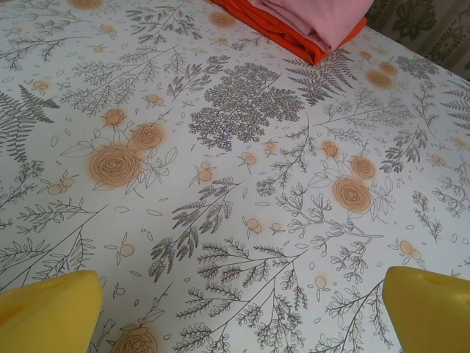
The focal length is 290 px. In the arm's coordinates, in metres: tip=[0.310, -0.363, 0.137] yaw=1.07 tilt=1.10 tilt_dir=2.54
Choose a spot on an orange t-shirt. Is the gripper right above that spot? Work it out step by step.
Orange t-shirt: pixel (282, 34)
Spot straight below the gripper: (208, 335)
Offset right in the picture ~ 0.079 m
Offset up in the picture ~ 0.367 m
Picture right, in the arm's axes = (cos(yaw), sin(yaw)) = (cos(1.07), sin(1.07)) = (0.480, 0.877)
Picture up, in the arm's axes = (-sin(yaw), cos(yaw)) = (-0.877, 0.480)
Move = offset right * picture right + offset up * picture up = 0.079 * (0.480, 0.877) + 0.367 * (-0.877, 0.480) = (-0.284, 0.245) m
New position = tip + move = (0.310, -0.363) + (-0.284, 0.245) = (0.026, -0.118) m
Distance to move = sqrt((-0.284)**2 + 0.245**2) = 0.375 m
Lined up (within 0.02 m)? 0.375 >= 0.02, so no
